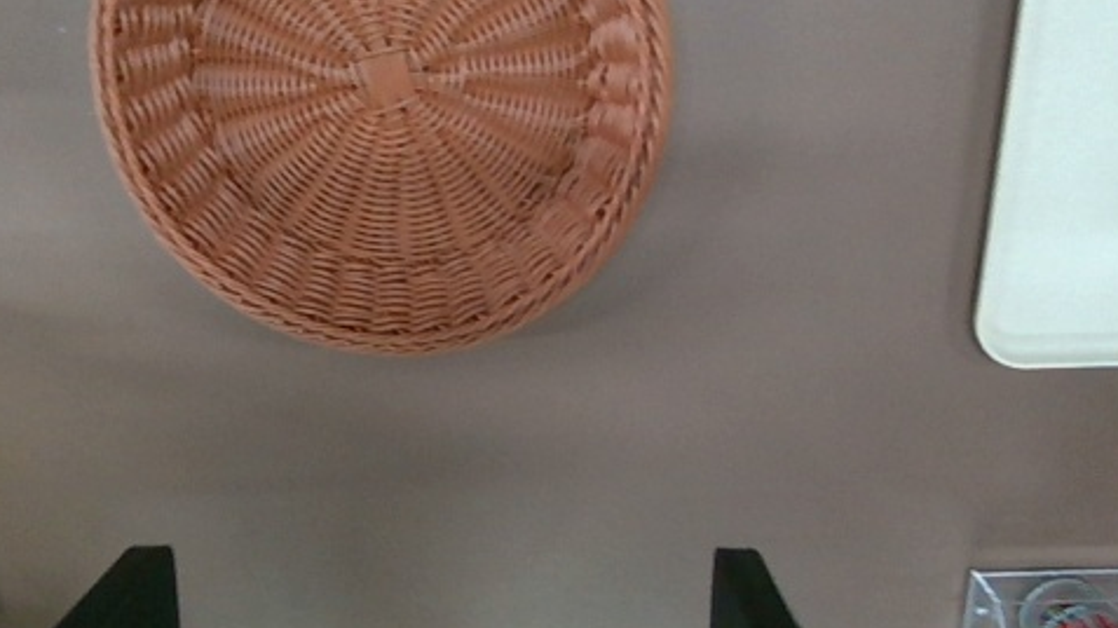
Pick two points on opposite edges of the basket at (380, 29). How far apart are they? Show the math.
True size: about 28.8 cm
Edge pixels: (92, 59), (669, 59)
Size in pixels = 669 - 92 = 577 px
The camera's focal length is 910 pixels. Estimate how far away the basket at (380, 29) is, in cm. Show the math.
Distance = focal length * true size / size in pixels = 910 * 28.8 / 577 = 45.4 cm
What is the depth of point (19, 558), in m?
0.621
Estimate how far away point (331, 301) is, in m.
0.514
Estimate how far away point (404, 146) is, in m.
0.509
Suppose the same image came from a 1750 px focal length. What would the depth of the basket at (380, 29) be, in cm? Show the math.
Distance = focal length * true size / size in pixels = 1750 * 28.8 / 577 = 87.3 cm
